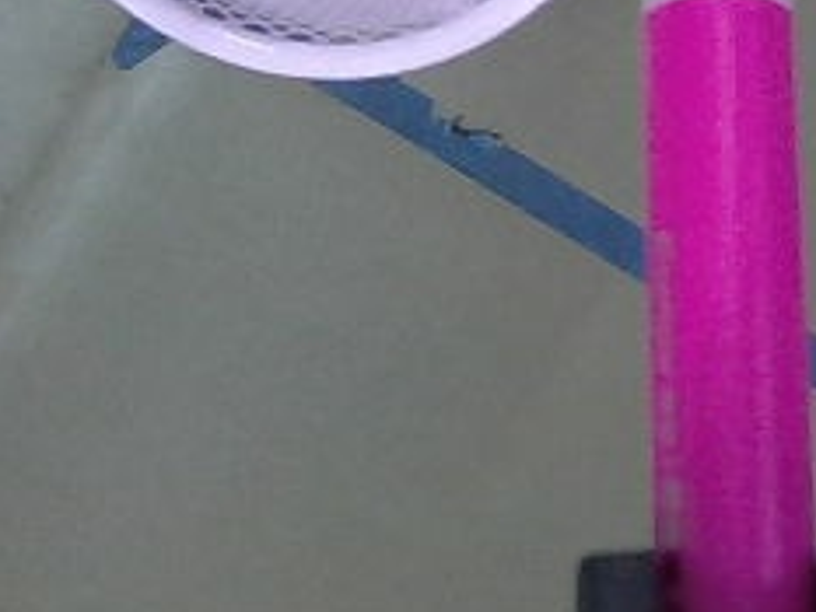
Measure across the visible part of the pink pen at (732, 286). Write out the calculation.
Actual size ≈ 1.5 cm
Edges: (651, 290), (801, 284)
Size in pixels = √((801 − 651)² + (290 − 284)²) = 150 px
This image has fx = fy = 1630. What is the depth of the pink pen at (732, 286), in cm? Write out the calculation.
Distance from the camera = focal length × actual size ÷ size in pixels = 1630 × 1.5 ÷ 150 = 16.3 cm
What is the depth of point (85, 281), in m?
0.338
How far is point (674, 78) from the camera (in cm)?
16.7
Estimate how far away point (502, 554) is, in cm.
35.1
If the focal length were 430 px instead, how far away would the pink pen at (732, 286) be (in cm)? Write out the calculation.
Distance from the camera = focal length × actual size ÷ size in pixels = 430 × 1.5 ÷ 150 = 4.3 cm
